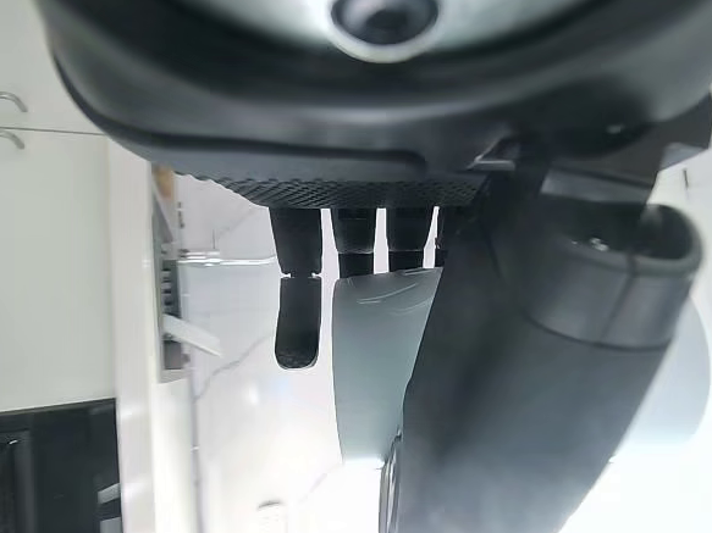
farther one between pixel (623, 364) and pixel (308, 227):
pixel (308, 227)
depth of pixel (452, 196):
9.9 cm
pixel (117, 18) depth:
4.7 cm
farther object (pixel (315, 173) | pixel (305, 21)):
pixel (315, 173)
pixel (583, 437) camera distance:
6.3 cm
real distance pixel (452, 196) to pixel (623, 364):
5.8 cm
